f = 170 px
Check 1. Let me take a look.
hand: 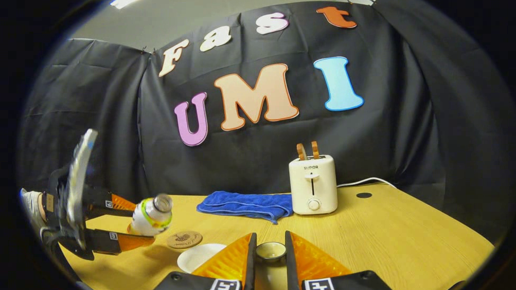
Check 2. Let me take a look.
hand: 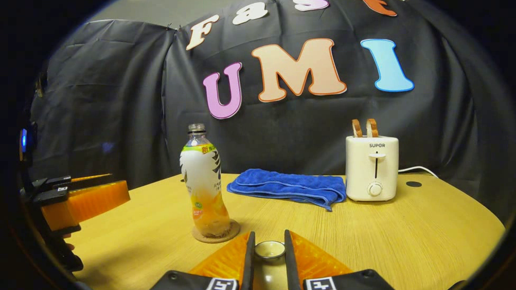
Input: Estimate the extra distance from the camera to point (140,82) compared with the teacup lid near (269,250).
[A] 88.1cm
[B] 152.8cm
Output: [A] 88.1cm
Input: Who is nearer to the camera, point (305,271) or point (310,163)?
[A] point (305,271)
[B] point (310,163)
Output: [A] point (305,271)
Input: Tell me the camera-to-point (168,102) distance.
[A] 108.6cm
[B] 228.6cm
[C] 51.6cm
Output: [A] 108.6cm
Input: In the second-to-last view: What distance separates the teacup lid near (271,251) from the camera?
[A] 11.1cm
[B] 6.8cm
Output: [A] 11.1cm
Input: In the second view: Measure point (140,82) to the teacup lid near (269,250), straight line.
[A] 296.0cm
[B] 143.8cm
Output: [B] 143.8cm
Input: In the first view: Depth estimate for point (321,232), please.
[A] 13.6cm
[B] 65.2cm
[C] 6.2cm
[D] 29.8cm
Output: [D] 29.8cm
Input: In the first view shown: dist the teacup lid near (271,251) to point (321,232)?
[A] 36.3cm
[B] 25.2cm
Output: [B] 25.2cm
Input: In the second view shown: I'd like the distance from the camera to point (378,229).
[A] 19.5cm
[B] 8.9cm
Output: [A] 19.5cm
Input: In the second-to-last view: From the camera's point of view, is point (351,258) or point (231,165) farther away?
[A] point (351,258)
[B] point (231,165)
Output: [B] point (231,165)
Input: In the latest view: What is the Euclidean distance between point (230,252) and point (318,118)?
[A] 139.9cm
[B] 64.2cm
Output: [B] 64.2cm
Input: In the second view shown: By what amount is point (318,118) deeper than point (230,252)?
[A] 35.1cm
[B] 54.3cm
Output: [B] 54.3cm
